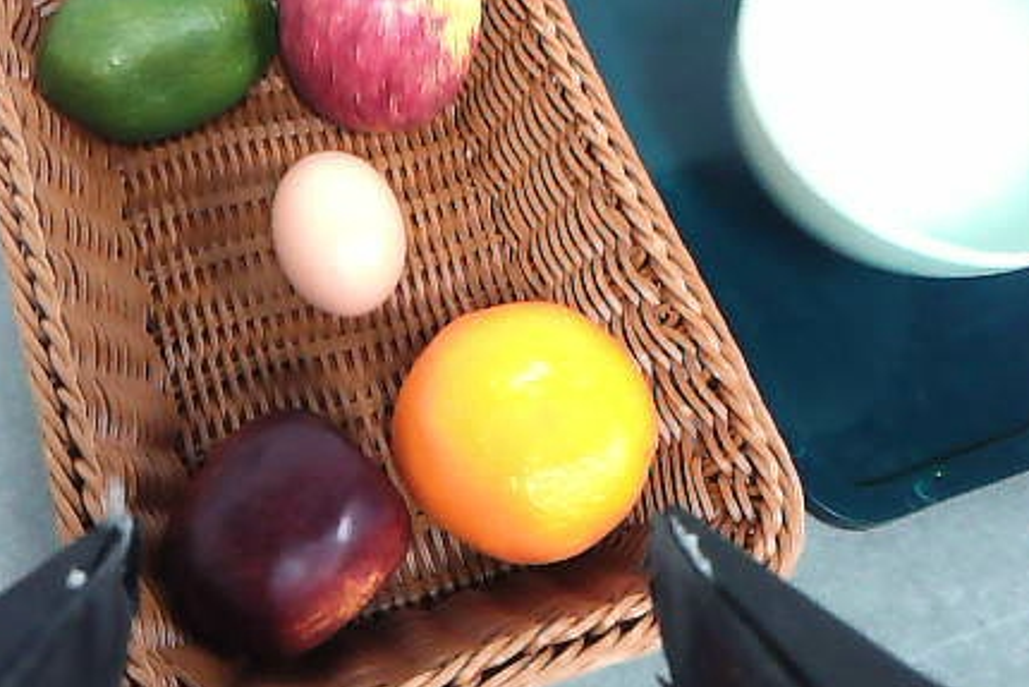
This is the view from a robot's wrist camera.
**Question:** Which way, left or right, should the view swing so the shot moves off the dark red apple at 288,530 and onto the orange at 527,417?
**Answer:** right

**Question:** Would moving the dark red apple leftward in the camera view bring it horizontally closer to the orange at 527,417?
**Answer:** no

**Question:** Does hugging the right side of the frame give less or more clearance from the brown woven wicker basket at 166,326 than hugging the left side?
**Answer:** more

**Question:** If the items were numbered upward starting from the bottom of the picture, which of the egg at 336,219 or the dark red apple gets the smaller number?
**Answer:** the dark red apple

**Question:** Scanning this photo from bottom to top, which of the dark red apple or the egg at 336,219 do you reach last?
**Answer:** the egg

**Question:** Would the NumPy slice img[:, :img.shape[1] // 2] include the egg at 336,219?
**Answer:** yes

